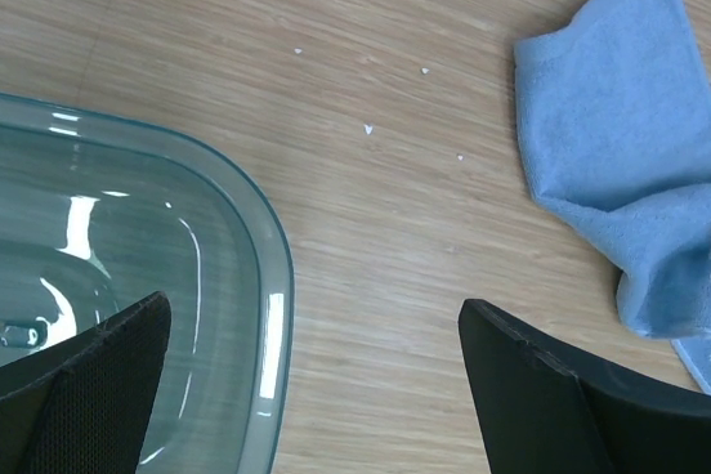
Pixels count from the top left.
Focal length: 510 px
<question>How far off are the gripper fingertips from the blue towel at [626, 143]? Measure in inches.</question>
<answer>12.5 inches</answer>
